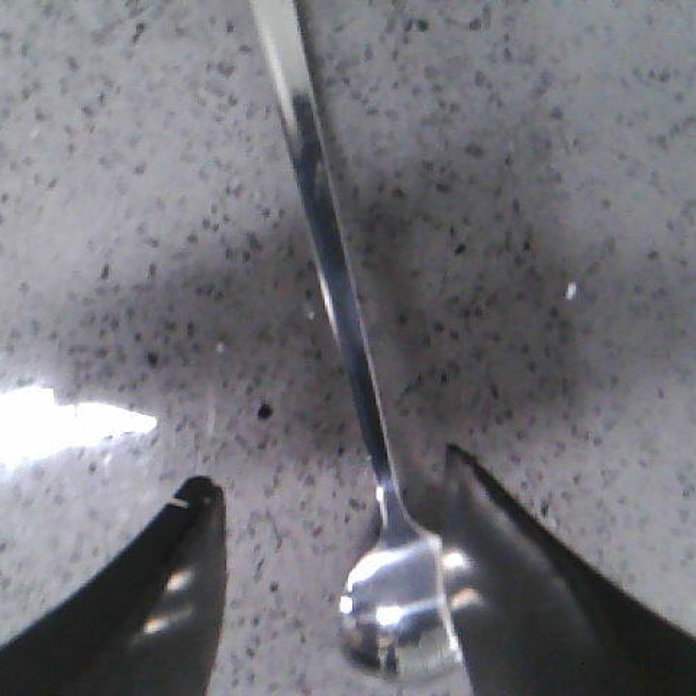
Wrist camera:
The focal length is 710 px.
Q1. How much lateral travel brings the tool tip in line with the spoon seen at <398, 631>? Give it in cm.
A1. Right by 1.4 cm.

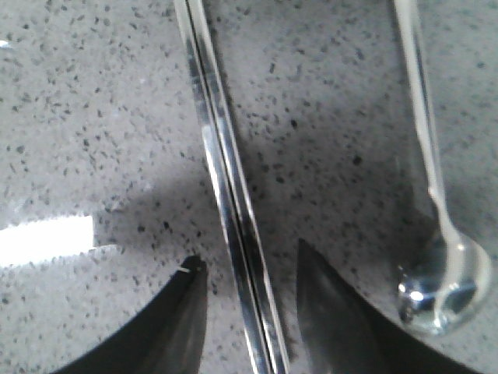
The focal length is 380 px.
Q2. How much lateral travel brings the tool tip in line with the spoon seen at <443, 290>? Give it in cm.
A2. Right by 7.3 cm.

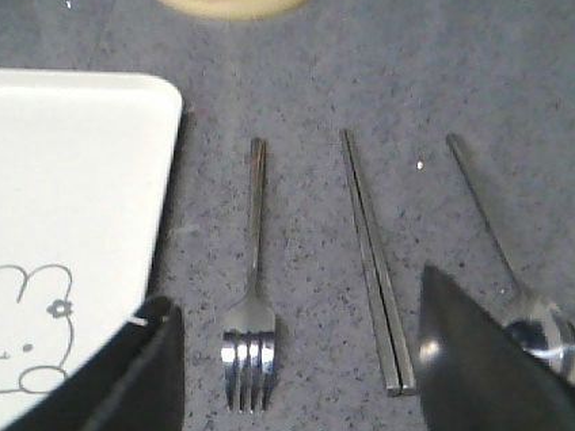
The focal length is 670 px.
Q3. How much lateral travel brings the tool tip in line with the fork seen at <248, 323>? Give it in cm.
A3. Left by 2.4 cm.

